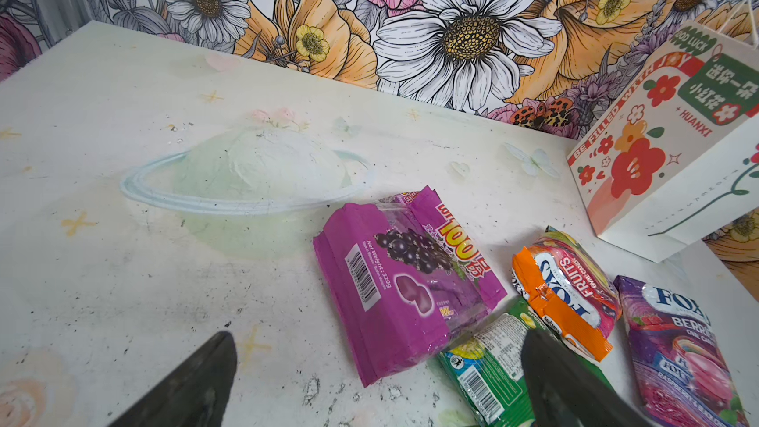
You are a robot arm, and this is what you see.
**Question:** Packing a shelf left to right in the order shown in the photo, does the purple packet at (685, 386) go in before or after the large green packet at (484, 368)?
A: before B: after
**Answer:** B: after

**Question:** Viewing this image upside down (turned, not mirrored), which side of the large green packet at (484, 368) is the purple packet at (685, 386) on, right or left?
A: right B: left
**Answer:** B: left

